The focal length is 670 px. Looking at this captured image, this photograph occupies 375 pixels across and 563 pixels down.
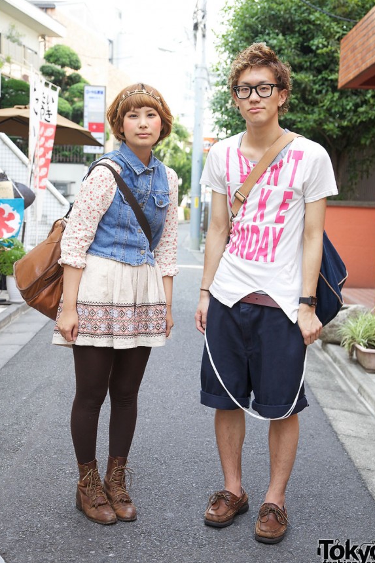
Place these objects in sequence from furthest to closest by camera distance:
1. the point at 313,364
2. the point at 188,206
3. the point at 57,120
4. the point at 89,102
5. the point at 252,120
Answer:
the point at 188,206 > the point at 89,102 > the point at 57,120 > the point at 313,364 > the point at 252,120

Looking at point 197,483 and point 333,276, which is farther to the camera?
point 197,483

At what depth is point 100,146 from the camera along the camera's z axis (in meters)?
15.5

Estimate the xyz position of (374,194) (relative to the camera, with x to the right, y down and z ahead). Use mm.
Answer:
(4438, -2049, 15907)

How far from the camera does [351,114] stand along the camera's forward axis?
1404 centimetres

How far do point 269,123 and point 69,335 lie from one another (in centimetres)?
123

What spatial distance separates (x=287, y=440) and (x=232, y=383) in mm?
356

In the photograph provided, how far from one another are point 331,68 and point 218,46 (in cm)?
285

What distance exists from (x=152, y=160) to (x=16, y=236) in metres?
6.47

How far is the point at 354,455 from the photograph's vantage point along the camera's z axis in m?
4.13

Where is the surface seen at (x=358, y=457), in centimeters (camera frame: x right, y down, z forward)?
(104, 108, 411)

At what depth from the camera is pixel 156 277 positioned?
9.90ft

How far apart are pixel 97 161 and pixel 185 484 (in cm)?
175

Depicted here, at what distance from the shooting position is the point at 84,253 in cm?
282

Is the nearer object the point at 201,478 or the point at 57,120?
the point at 201,478

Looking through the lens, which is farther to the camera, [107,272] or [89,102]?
[89,102]

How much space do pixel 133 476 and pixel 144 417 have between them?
1082 mm

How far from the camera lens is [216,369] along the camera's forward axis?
116 inches

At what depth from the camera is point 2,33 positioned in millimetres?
27589

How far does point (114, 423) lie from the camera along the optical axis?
10.3ft

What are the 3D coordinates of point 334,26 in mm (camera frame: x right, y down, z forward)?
(3132, -5439, 14317)

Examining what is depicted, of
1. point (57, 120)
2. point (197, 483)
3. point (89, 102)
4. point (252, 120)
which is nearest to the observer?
point (252, 120)

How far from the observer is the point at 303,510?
3281 mm
